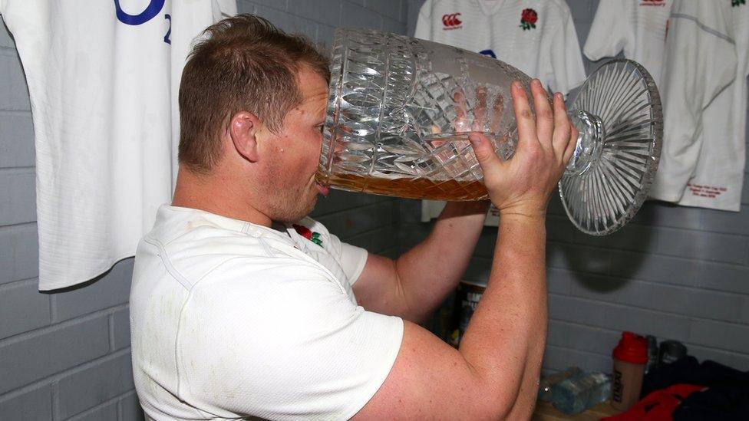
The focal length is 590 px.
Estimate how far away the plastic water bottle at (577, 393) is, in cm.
218.6
